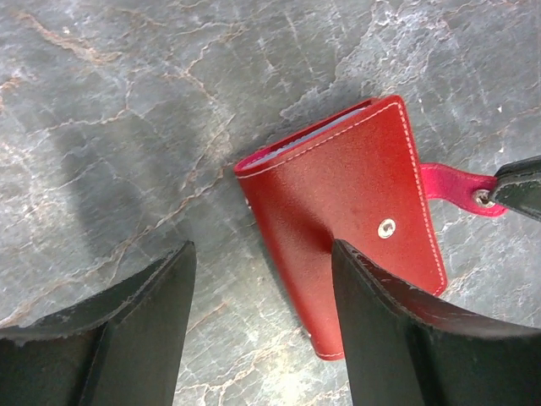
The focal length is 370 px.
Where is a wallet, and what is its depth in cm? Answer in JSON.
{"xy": [333, 185], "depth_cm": 14.6}
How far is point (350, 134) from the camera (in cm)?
14.2
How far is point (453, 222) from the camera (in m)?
0.207
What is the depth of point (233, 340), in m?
0.171
